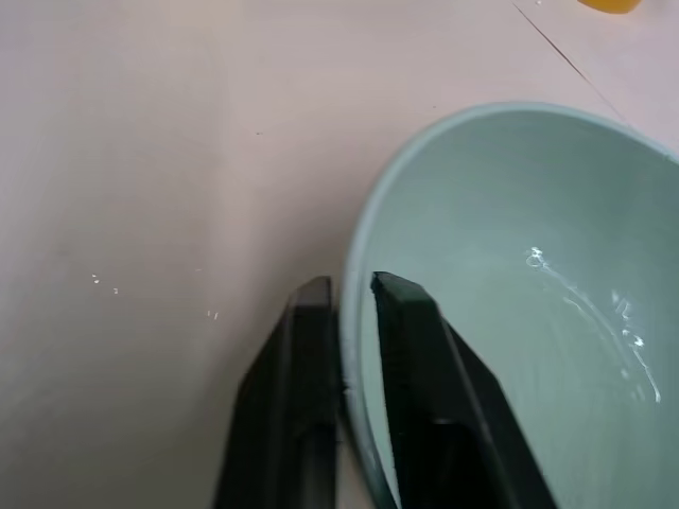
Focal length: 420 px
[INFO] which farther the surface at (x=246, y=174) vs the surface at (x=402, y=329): The surface at (x=246, y=174).
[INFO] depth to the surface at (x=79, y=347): 112 mm.
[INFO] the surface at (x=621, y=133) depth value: 113 mm.
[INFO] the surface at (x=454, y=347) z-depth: 68 mm.
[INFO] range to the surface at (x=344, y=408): 68 mm.
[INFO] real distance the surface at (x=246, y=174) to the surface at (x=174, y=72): 56 mm.
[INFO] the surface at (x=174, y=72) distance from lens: 164 mm.
